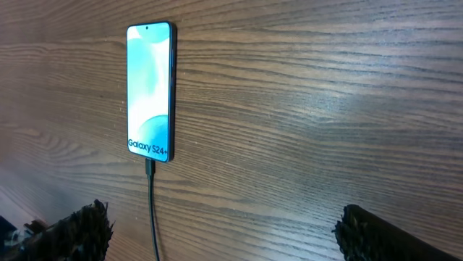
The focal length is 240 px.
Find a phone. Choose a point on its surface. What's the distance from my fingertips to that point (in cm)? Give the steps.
Where the fingertips would meet: at (228, 215), depth ≈ 9.5 cm
Phone: at (152, 37), depth ≈ 26.1 cm
Forward = object depth - fingertip depth = 26.1 - 9.5 = 16.6 cm
Right of the fingertips ≈ -8.6 cm
Down from the fingertips ≈ -13.7 cm
Total distance = √(forward² + right² + down²) = √(16.6² + (-8.6)² + (-13.7)²) = 23.2 cm
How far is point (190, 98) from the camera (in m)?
0.257
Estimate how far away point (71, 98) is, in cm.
37.7
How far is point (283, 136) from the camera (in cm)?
21.1
